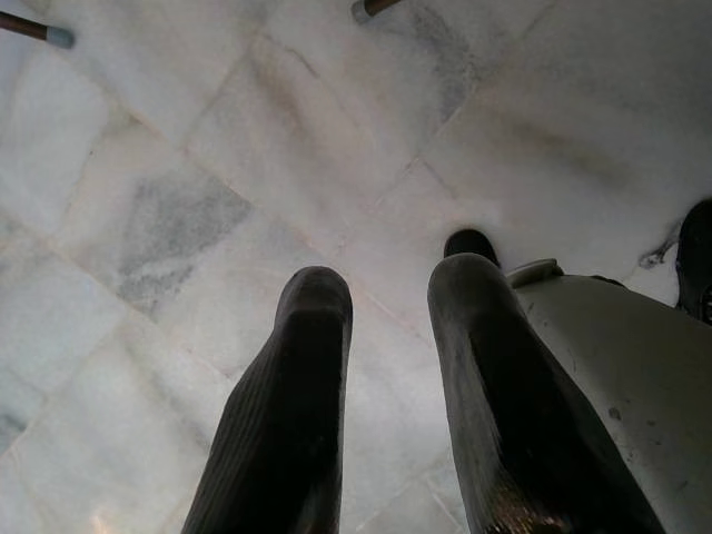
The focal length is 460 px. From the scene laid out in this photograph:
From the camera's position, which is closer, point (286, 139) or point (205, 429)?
point (286, 139)

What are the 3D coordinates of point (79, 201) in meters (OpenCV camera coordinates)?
(-0.430, -0.098, 0.694)

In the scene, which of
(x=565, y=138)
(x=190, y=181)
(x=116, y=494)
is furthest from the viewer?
(x=116, y=494)

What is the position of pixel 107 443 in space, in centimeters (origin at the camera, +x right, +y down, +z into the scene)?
(-42.0, 29.6, 75.3)

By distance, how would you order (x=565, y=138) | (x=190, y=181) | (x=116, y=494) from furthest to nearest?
1. (x=116, y=494)
2. (x=190, y=181)
3. (x=565, y=138)

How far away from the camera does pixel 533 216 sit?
0.609 m

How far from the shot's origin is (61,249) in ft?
2.332

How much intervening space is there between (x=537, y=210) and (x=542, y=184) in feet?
0.117

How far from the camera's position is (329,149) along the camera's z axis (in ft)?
2.071

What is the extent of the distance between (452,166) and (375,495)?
0.510 m

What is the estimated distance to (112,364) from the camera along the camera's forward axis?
2.392ft

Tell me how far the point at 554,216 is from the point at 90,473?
0.845m

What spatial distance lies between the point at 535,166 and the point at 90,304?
2.289 ft

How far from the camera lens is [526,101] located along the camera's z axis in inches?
23.35

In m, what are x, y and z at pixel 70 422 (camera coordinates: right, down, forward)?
(-0.483, 0.262, 0.756)

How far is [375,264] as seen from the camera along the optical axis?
0.647 m

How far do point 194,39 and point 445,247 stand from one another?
0.454 meters

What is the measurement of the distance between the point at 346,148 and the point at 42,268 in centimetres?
52.3

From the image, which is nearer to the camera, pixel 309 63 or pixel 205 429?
pixel 309 63

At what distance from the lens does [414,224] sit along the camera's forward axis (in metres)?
0.631

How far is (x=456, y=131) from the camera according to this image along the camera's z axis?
607 mm

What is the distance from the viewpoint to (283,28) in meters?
0.613

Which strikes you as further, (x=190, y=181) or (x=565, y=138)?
(x=190, y=181)
